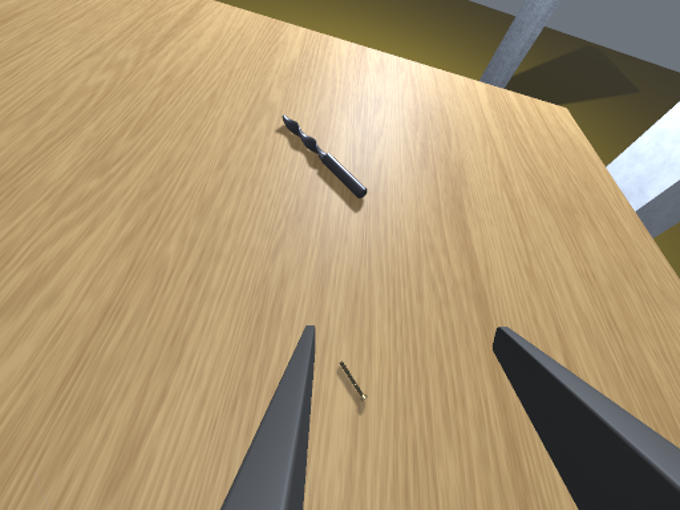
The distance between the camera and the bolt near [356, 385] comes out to 8 inches.
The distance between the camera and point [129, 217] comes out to 9 inches.
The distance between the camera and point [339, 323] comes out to 9 inches.
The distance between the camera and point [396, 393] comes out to 8 inches.
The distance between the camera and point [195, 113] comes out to 13 inches.
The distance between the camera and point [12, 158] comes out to 9 inches.
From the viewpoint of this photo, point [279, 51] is 17 inches away.
